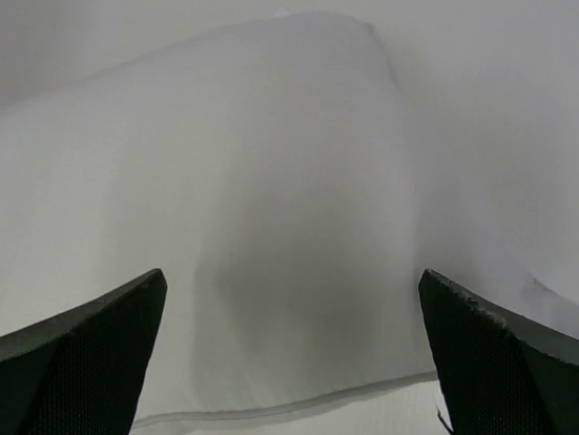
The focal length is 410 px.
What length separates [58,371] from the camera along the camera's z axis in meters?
0.083

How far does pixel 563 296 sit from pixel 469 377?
29.1 cm

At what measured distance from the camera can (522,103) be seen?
0.365 meters

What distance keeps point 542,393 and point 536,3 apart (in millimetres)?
424

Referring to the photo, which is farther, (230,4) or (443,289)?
(230,4)

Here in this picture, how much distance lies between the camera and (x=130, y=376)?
126 mm

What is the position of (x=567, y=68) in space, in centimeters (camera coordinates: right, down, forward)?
(25.1, -13.4, 36.0)

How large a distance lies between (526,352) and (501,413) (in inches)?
0.77

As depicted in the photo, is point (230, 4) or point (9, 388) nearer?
point (9, 388)

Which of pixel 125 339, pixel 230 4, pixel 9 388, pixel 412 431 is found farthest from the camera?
pixel 230 4

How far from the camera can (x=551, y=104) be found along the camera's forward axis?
0.359 meters

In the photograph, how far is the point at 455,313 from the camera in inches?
4.54

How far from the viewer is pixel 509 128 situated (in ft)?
1.194

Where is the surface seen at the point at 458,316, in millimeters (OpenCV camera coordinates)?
(48, 28, 114)

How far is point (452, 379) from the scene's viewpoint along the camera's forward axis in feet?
0.390

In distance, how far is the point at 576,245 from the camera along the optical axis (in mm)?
338

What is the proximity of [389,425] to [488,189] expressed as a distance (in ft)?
0.736

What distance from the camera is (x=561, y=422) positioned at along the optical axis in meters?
0.069

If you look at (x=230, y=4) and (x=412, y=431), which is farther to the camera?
(x=230, y=4)

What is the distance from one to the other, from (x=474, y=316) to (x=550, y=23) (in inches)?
15.27

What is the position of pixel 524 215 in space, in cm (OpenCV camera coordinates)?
(20.5, -0.1, 35.1)

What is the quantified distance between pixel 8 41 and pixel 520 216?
0.623m

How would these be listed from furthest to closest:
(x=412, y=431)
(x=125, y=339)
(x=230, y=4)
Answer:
1. (x=230, y=4)
2. (x=412, y=431)
3. (x=125, y=339)
